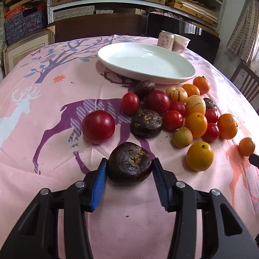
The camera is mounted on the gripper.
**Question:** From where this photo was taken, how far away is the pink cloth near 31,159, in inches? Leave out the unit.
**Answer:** 4.8

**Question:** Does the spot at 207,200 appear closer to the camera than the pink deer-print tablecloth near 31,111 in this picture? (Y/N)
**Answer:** Y

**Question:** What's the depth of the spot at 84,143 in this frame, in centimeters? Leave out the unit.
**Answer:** 14.9

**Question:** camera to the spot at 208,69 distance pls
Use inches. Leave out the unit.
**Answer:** 14.1

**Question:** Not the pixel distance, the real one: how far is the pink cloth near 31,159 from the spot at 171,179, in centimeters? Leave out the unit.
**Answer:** 16.9

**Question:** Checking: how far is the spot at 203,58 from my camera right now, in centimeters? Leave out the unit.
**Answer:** 43.3

